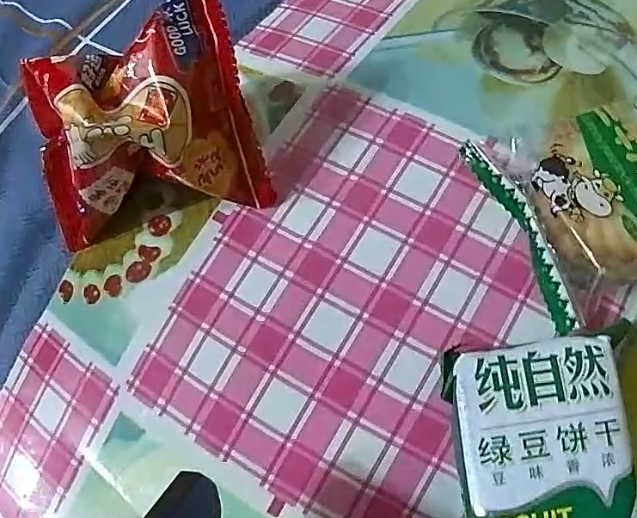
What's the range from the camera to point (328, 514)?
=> approx. 0.128 metres
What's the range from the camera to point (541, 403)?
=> approx. 0.106 metres
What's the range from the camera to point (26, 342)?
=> approx. 0.167 metres
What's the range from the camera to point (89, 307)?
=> approx. 0.167 metres
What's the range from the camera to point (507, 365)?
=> approx. 0.112 metres
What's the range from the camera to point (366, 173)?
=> approx. 0.166 metres
